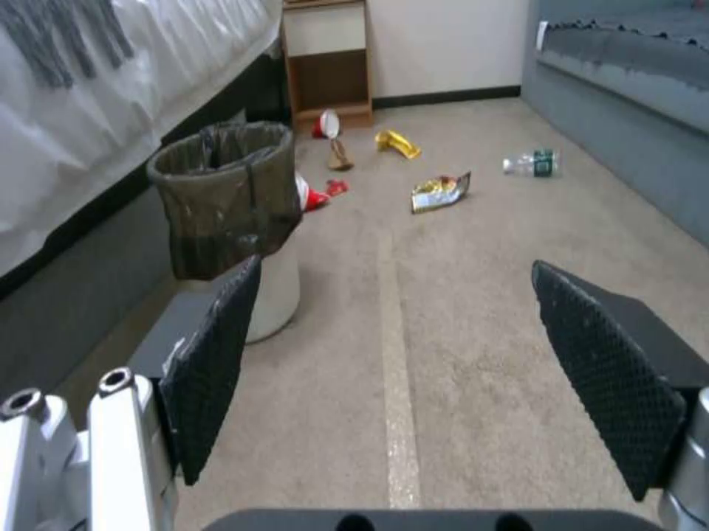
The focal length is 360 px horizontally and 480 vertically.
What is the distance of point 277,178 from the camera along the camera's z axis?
1.889 ft

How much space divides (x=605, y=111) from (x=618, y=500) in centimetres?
101.4

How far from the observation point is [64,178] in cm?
51.0

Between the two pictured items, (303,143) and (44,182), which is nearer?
(44,182)

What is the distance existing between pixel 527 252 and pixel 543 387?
13.16 inches

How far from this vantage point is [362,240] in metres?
0.911

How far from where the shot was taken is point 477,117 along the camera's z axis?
1653 mm

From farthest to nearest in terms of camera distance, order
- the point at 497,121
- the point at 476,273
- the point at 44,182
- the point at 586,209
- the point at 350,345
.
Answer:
1. the point at 497,121
2. the point at 586,209
3. the point at 476,273
4. the point at 350,345
5. the point at 44,182

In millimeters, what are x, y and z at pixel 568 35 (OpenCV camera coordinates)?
(774, -630, 1276)

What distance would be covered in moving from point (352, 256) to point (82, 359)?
22.16 inches

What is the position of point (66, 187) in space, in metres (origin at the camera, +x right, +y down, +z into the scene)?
(-0.419, -0.089, 0.517)

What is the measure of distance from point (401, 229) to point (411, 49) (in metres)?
1.187

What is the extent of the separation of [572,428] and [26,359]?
2.638 ft

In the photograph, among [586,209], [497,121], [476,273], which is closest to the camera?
[476,273]

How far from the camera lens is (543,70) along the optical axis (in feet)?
5.119

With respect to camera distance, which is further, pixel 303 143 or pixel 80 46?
pixel 303 143

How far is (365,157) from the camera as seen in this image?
1389mm

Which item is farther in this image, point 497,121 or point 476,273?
point 497,121

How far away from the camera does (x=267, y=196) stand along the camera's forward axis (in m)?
0.568

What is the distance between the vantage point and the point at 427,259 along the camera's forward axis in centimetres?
81.6

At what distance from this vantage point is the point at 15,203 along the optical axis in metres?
0.441

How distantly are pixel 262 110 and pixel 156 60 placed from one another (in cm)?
112.6

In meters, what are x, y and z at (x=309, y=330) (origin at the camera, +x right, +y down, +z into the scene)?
(-0.083, 0.087, 0.675)
